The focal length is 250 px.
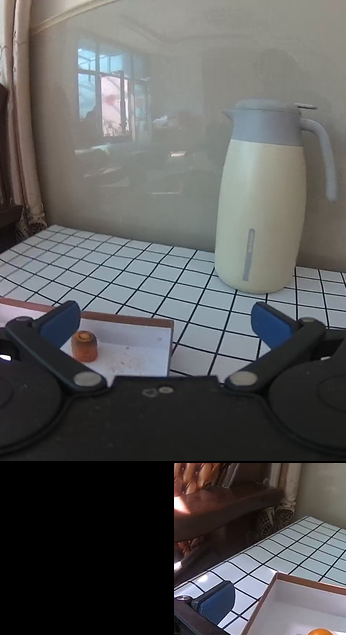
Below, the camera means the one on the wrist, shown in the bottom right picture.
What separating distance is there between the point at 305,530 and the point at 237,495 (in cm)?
17.4

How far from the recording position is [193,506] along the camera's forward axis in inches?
16.18

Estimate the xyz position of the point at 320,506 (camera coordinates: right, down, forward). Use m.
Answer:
(0.159, -0.112, 0.633)

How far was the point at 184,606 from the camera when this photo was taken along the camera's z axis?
0.311 feet

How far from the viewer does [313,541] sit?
1.645ft

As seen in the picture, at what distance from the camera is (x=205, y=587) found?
13.27 inches

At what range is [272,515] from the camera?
0.668m

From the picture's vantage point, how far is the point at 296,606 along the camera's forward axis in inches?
12.32

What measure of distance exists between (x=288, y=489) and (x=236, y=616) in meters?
0.420

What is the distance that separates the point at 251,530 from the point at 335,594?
34.4 cm

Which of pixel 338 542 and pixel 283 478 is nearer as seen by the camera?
pixel 338 542

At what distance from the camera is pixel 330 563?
43.0 cm

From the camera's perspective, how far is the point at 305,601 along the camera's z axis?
307mm

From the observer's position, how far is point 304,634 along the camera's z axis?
0.274 m

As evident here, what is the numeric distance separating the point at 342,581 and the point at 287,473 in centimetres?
34.3

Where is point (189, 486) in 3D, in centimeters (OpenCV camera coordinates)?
(-16.9, -14.1, 55.2)

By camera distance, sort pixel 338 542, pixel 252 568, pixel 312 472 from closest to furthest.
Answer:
pixel 252 568, pixel 338 542, pixel 312 472

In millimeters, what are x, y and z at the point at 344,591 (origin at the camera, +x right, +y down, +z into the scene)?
(102, 53, 287)

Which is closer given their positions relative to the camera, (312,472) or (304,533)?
(304,533)

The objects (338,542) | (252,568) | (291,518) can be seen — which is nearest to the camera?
(252,568)

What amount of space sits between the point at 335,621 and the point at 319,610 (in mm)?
26
